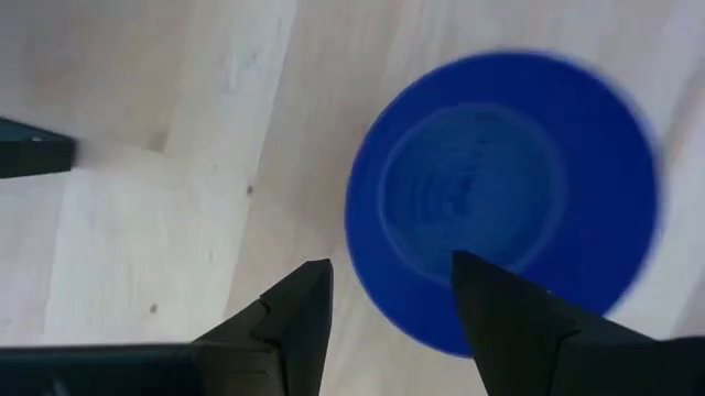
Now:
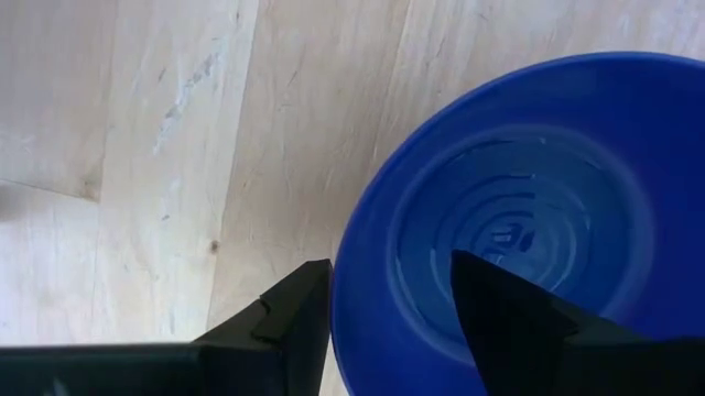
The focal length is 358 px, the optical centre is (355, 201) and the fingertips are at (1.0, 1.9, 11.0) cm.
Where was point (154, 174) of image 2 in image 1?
[209, 134]
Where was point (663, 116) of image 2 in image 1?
[561, 98]
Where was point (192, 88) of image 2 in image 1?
[243, 72]
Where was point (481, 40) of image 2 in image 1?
[447, 45]
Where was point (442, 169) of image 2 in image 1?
[414, 141]
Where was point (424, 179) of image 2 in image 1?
[401, 149]
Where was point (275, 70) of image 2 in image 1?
[304, 62]
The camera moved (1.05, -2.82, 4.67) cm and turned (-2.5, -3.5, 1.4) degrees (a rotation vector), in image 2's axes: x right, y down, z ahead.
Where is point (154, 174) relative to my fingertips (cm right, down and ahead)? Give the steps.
Match in image 1: (209, 134)
Lens distortion: small
Corrected for the turn = (209, 134) rotated by (2.5, 3.5, -1.4) degrees = (231, 123)
Parallax in x = 231 - 154 = 77 px
Pixels from centre = 231 - 355 = -124 px
Depth = (focal length * move right - pixels from centre * move ahead) / parallax = (358 * 1.05 - (-124) * 4.67) / 77 = (375.9 - (-579.08)) / 77 = 954.98 / 77 = 12.4 cm
Right of the camera = (x - centre x) * depth / focal length = (154 - 355) * 12.4 / 358 = -7.0 cm
Down from the camera = (y - centre y) * depth / focal length = (174 - 201) * 12.4 / 358 = -0.9 cm
Offset = (right, down, depth) - fingertips = (-7.0, -0.9, 12.4) - (1.0, 1.9, 11.0) = (-8.0, -2.8, 1.4) cm
Would the fingertips close on that exact spot? no
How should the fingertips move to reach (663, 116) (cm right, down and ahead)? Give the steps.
Match in image 1: (561, 98)
Lens distortion: small
Corrected for the turn = (561, 98) rotated by (2.5, 3.5, -1.4) degrees = (592, 71)
Parallax in x = 592 - 663 = -71 px
Pixels from centre = 592 - 355 = 237 px
Depth = (focal length * move right - pixels from centre * move ahead) / parallax = (358 * 1.05 - 237 * 4.67) / (-71) = (375.9 - 1106.79) / (-71) = -730.89 / (-71) = 10.3 cm
Right of the camera = (x - centre x) * depth / focal length = (663 - 355) * 10.3 / 358 = 8.9 cm
Down from the camera = (y - centre y) * depth / focal length = (116 - 201) * 10.3 / 358 = -2.4 cm
Offset = (right, down, depth) - fingertips = (8.9, -2.4, 10.3) - (1.0, 1.9, 11.0) = (7.9, -4.3, -0.7) cm
Would the fingertips close on that exact spot? no
